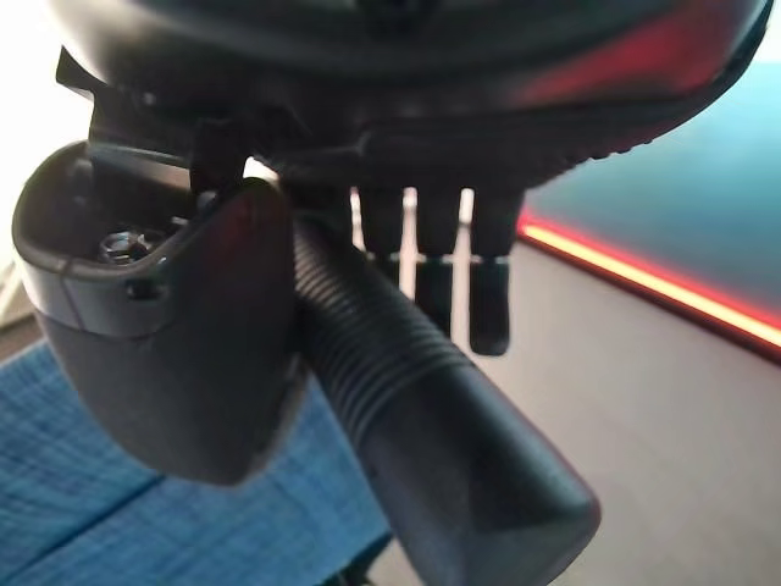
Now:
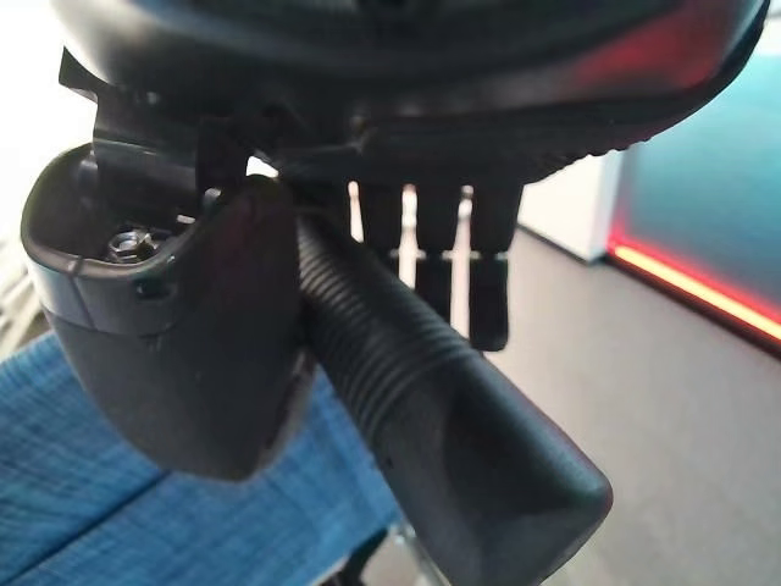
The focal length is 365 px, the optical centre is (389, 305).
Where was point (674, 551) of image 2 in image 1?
hidden
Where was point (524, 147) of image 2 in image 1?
on the gripper
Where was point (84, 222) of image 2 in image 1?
on the gripper
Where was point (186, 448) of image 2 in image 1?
on the gripper
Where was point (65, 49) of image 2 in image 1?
on the gripper
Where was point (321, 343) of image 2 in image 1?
on the gripper
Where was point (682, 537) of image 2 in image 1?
hidden
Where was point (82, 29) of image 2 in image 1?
on the gripper
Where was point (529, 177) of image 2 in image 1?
on the gripper
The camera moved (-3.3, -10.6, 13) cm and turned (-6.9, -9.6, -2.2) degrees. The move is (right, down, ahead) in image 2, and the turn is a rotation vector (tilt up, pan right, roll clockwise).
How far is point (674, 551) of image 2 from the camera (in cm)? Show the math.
Match in image 1: hidden, so can't triangulate
Depth ≈ 56.6 cm
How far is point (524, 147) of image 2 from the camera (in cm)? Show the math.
Match in image 1: it moves with the camera, so can't triangulate
Depth ≈ 6.0 cm
